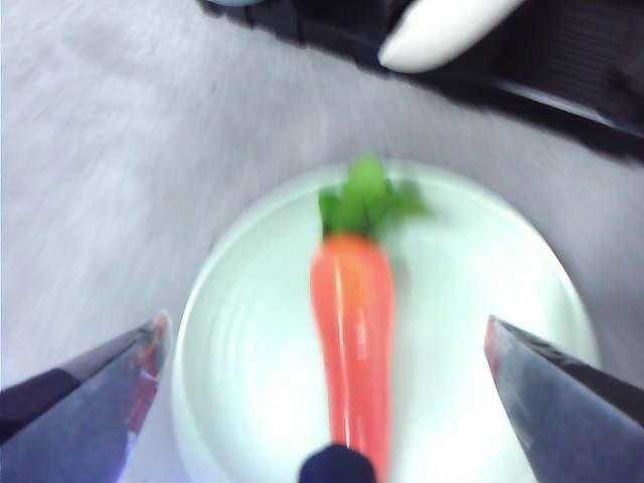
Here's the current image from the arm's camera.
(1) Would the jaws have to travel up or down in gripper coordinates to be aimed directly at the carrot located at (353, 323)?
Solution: Shift down.
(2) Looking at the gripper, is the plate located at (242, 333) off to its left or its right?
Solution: I'm going with left.
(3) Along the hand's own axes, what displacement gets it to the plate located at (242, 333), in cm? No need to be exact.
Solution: Go 5 cm to the left, 7 cm down and 11 cm forward.
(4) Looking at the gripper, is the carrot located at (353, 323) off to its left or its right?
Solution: I'm going with right.
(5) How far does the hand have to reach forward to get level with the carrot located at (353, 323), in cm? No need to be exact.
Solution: Roughly 7 cm.
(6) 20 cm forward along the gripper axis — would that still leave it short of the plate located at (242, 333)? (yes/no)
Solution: No
